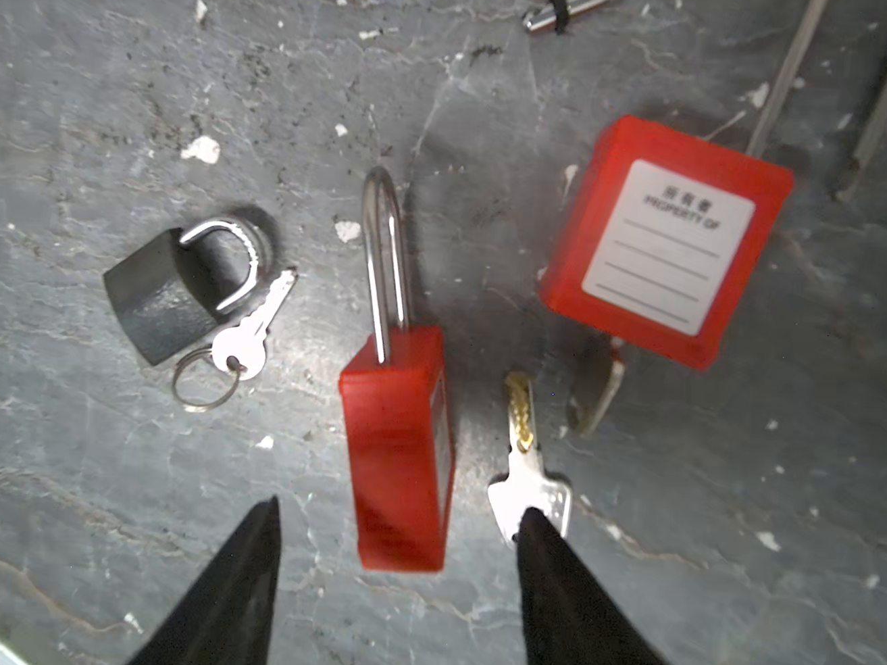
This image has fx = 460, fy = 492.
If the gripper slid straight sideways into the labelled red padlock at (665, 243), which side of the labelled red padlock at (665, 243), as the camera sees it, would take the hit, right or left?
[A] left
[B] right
[A] left
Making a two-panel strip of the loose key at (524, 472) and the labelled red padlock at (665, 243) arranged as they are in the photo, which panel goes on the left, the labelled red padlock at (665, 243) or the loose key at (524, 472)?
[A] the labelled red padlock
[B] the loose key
[B] the loose key
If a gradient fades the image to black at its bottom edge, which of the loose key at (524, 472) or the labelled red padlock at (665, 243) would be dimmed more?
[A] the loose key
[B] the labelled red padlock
[A] the loose key
